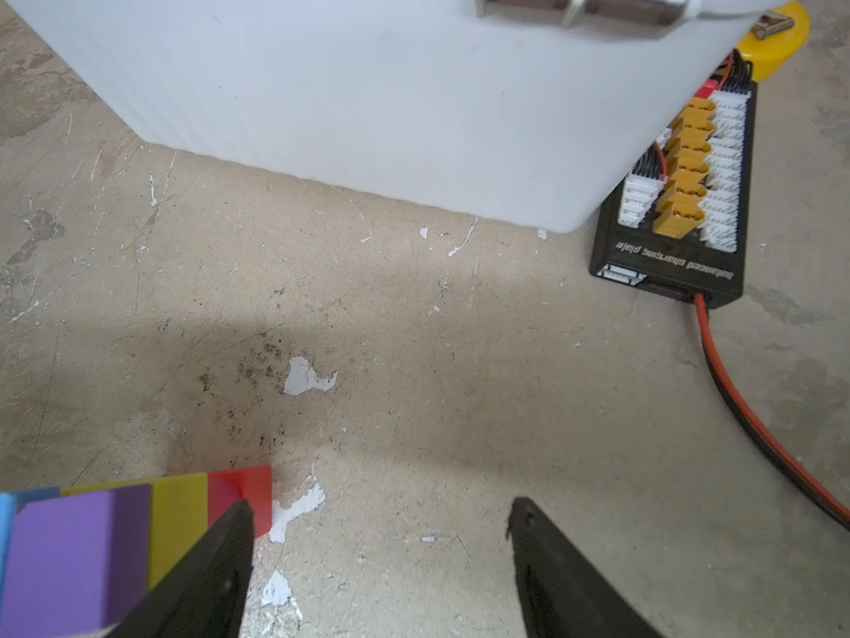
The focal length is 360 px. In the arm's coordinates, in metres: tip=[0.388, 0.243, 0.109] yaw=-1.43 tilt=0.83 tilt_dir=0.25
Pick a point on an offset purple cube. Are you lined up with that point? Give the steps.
Offset purple cube: pixel (77, 574)
Going straight down, the gripper lands at: (397, 491)
Offset right in the picture ≈ -0.073 m
Offset up in the picture ≈ -0.012 m
Picture right, in the arm's axes = (cos(yaw), sin(yaw)) = (cos(-1.43), sin(-1.43)) = (0.140, -0.990)
Picture up, in the arm's axes = (-sin(yaw), cos(yaw)) = (0.990, 0.140)
Move = offset right * picture right + offset up * picture up = -0.073 * (0.140, -0.990) + (-0.012) * (0.990, 0.140) = (-0.022, 0.071) m
New position = tip + move = (0.388, 0.243) + (-0.022, 0.071) = (0.366, 0.314) m
Distance to move = sqrt((-0.022)^2 + 0.071^2) = 0.074 m
Lined up (within 0.02 m)? 0.074 >= 0.02, so no
